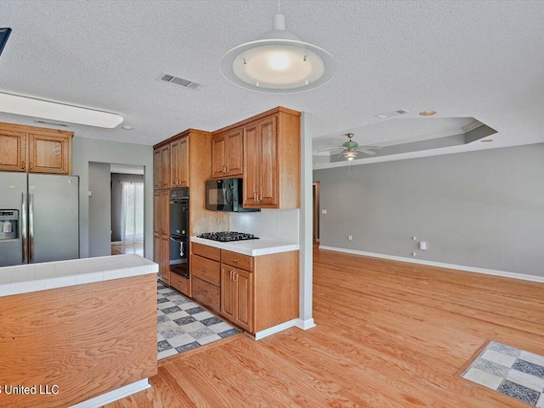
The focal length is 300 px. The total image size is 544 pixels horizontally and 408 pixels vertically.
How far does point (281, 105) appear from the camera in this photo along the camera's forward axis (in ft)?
9.77

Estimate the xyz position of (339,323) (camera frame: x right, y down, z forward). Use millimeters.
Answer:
(764, 1338, 3280)

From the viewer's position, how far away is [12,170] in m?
3.70

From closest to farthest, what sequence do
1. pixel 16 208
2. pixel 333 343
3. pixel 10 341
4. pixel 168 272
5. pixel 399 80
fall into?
pixel 10 341, pixel 399 80, pixel 333 343, pixel 16 208, pixel 168 272

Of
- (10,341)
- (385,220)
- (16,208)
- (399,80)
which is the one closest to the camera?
(10,341)

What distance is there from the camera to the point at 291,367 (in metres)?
2.40

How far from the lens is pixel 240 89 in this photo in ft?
8.32

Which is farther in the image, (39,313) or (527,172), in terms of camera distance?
(527,172)

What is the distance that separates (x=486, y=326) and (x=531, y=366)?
2.69 ft

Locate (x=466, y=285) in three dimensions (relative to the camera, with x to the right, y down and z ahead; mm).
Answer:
(3173, 1327, 4711)

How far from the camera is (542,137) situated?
4368mm

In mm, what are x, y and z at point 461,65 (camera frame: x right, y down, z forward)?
(1353, -989, 2061)

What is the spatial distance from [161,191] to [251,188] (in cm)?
211

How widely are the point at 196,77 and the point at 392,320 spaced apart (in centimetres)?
323

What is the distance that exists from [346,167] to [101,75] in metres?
6.46

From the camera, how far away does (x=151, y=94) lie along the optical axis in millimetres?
2716

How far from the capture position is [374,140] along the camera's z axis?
226 inches

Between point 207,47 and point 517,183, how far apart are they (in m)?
5.69

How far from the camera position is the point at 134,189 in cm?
970

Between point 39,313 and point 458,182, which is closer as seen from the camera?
point 39,313

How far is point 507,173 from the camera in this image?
512cm

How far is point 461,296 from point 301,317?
261 centimetres

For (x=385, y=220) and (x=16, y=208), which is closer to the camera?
(x=16, y=208)
